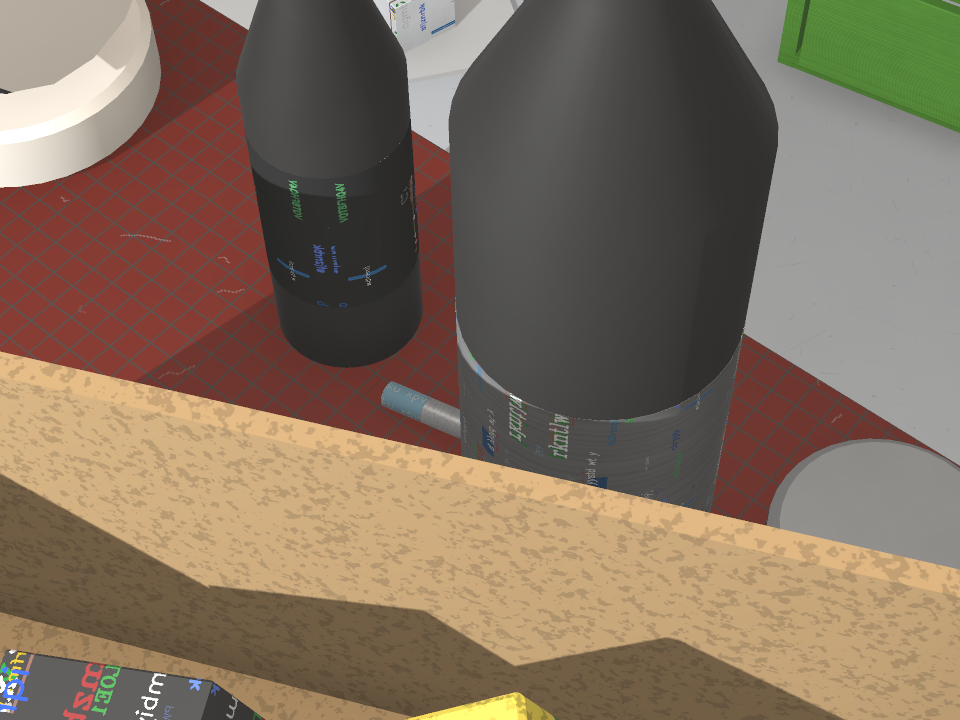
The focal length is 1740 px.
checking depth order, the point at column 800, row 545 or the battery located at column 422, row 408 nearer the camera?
point at column 800, row 545

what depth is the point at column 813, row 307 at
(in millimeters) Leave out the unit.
1546

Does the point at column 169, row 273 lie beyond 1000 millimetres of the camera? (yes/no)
no

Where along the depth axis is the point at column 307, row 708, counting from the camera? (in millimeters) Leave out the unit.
616

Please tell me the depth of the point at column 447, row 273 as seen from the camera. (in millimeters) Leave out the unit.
732

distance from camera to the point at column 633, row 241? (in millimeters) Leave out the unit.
439

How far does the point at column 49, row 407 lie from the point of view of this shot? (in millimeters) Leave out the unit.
503

